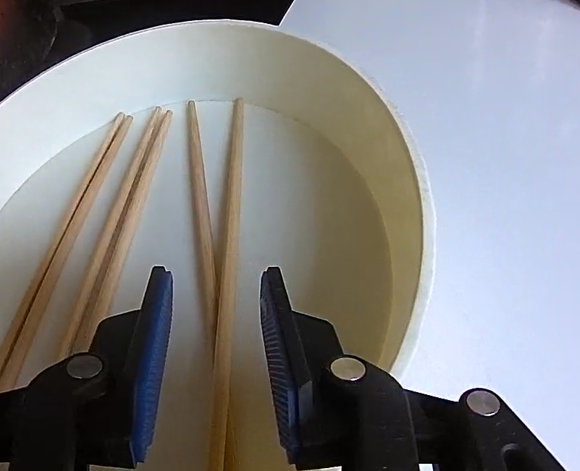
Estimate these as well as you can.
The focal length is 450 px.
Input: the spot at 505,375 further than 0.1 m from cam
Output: Yes.
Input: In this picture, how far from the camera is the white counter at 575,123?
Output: Close to 0.253 m.
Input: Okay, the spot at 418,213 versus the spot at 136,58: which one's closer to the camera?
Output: The spot at 418,213 is closest.
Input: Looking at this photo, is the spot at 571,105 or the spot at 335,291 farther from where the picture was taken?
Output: The spot at 571,105 is deeper.
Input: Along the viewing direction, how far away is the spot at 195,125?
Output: It's about 0.269 m away.
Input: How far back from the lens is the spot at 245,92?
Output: It's about 0.268 m away.
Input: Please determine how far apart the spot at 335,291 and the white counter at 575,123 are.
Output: They're about 0.208 m apart.
